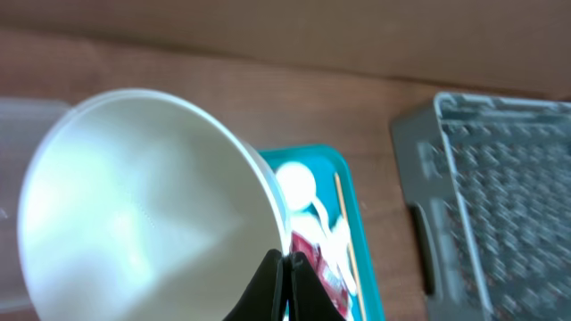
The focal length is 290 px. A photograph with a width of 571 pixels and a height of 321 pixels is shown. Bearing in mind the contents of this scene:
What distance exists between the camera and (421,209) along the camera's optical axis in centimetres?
48.7

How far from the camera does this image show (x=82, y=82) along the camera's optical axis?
0.39m

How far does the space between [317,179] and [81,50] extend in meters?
0.39

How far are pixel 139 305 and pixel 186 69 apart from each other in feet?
1.25

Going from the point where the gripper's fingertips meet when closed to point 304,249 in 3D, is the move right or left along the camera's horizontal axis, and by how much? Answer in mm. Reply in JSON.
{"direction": "right", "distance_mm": 25}

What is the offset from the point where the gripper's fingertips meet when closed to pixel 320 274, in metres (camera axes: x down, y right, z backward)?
(0.123, 0.048, -0.306)

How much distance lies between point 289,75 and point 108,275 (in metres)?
0.43

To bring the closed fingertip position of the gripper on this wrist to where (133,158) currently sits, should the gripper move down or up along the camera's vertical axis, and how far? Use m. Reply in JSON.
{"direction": "up", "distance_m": 0.035}

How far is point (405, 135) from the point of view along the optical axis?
1.689ft

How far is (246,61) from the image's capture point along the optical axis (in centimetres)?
48.5

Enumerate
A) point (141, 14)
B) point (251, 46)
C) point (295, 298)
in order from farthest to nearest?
point (251, 46)
point (141, 14)
point (295, 298)

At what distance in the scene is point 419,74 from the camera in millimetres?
578

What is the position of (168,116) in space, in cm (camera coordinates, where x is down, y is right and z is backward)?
(-1.9, -5.1, -12.3)

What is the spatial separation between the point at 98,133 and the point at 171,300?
87 mm

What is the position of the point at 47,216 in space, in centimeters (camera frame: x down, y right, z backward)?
(2.4, -10.6, -12.6)

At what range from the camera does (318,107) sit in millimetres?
511

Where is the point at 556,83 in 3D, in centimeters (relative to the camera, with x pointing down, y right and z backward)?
(-18.0, 62.2, -66.3)

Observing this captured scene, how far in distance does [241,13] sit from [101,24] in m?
0.19

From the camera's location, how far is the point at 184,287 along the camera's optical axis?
0.15 m

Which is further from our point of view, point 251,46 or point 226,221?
point 251,46

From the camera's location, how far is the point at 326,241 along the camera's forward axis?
43.3 cm

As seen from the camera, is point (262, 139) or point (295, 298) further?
point (262, 139)

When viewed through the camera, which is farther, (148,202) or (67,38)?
(67,38)

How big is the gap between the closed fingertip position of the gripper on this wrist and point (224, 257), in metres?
0.06

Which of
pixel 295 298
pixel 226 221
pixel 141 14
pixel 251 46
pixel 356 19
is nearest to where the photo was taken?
pixel 295 298

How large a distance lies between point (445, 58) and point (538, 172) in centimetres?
33.8

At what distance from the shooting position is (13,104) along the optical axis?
35.7 cm
